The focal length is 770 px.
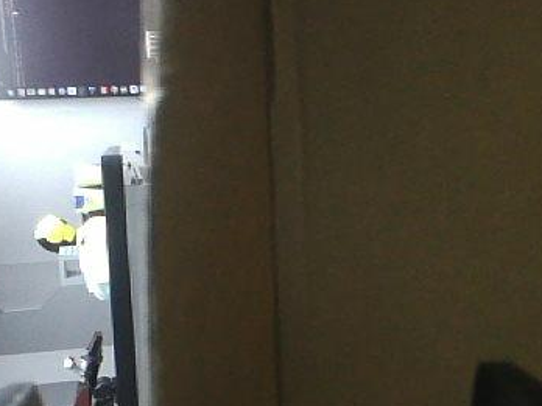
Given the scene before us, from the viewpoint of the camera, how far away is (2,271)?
4323 mm

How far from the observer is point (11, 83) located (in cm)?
423.2

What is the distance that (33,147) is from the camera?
4301 millimetres

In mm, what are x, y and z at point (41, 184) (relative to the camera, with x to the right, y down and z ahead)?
(-1297, -105, 4325)

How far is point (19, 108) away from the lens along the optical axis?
168.24 inches

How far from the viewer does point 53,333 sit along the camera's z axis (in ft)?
14.442

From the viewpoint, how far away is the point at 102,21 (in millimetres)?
4313

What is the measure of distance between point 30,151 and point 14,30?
66.3 cm

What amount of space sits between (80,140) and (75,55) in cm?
47.4

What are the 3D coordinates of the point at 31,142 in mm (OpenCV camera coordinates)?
(-1339, -340, 4299)

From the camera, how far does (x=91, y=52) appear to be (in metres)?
4.308

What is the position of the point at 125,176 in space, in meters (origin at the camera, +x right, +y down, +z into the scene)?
(-0.331, -0.060, 1.743)

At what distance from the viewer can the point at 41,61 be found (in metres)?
4.253

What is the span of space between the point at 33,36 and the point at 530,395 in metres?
4.449

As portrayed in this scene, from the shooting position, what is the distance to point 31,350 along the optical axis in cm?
438.7
